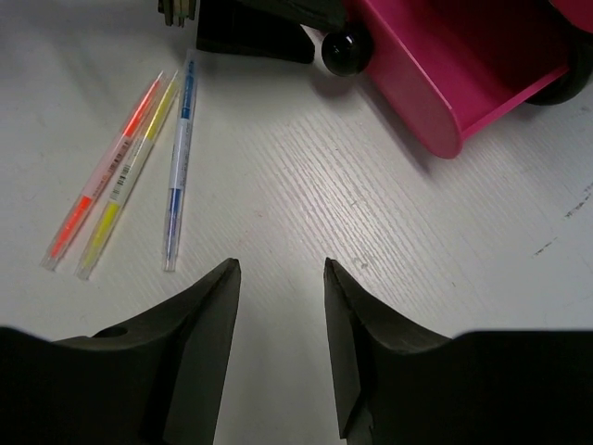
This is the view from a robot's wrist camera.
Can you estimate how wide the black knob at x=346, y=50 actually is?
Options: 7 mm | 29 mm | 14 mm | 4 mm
29 mm
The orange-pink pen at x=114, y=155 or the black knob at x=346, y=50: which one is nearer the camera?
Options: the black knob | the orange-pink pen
the black knob
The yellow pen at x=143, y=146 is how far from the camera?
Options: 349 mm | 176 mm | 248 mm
248 mm
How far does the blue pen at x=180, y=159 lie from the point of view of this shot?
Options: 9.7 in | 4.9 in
9.7 in
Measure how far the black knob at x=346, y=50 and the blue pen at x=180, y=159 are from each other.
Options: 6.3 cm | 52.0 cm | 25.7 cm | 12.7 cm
12.7 cm
